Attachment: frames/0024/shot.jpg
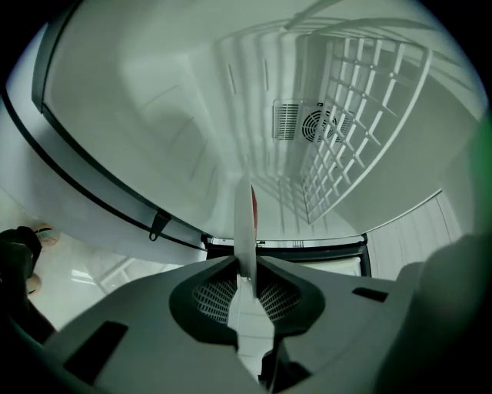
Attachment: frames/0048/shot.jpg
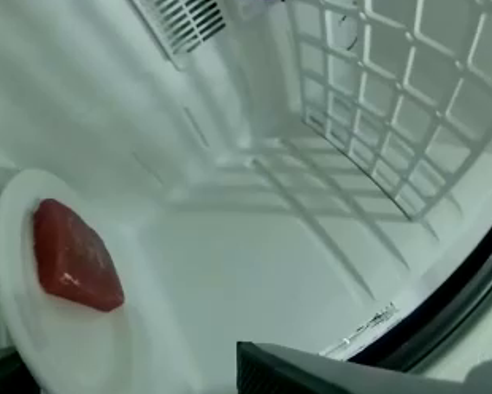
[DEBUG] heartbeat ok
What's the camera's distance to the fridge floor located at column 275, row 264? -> 22.0 centimetres
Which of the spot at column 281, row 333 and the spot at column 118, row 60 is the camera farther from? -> the spot at column 281, row 333
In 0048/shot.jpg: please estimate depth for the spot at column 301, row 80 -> 22.8 centimetres
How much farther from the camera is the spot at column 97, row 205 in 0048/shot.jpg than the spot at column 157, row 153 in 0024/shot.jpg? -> 7.1 centimetres
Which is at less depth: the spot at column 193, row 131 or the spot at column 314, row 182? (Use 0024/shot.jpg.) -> the spot at column 193, row 131
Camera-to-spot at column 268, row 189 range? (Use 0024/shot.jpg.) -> 34.8 centimetres
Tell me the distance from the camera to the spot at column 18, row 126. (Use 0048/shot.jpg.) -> 10.5 centimetres
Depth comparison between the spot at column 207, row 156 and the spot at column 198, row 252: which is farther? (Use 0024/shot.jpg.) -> the spot at column 198, row 252
